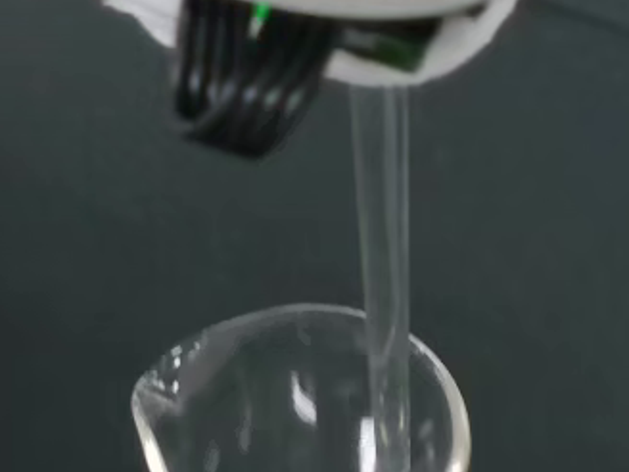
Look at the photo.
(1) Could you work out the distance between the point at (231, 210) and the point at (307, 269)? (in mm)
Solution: 41 mm
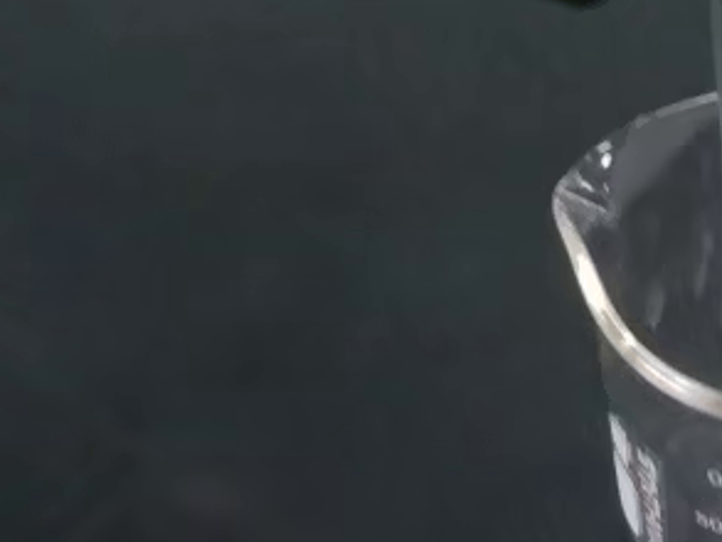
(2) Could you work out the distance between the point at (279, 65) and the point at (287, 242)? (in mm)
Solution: 63 mm
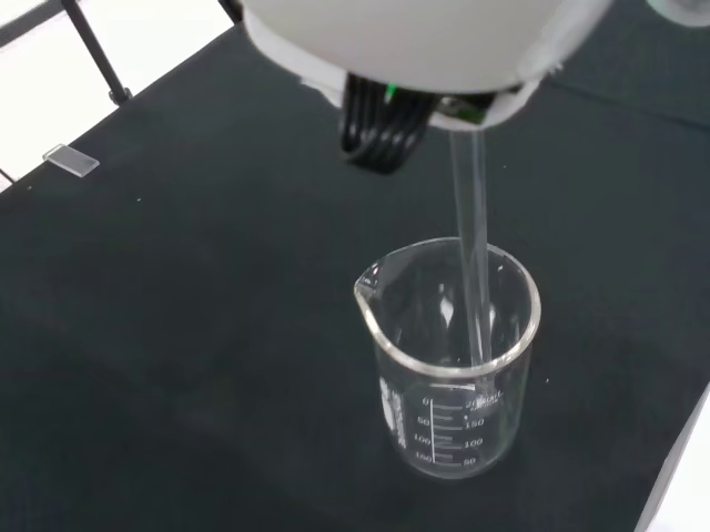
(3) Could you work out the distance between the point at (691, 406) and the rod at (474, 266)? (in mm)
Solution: 136 mm
